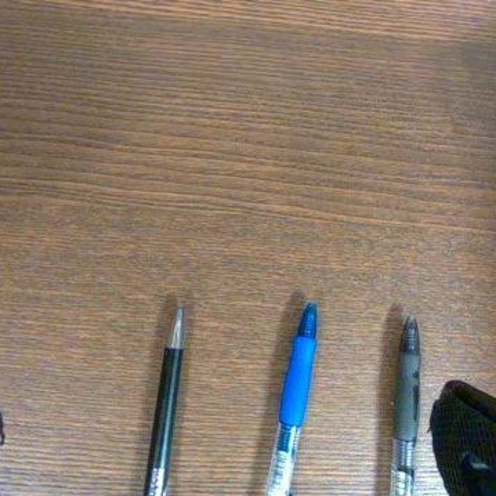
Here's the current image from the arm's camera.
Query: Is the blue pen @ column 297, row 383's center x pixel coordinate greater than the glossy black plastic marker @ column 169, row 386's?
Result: Yes
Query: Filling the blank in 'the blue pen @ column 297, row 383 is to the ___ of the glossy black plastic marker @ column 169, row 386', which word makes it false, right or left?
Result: Left
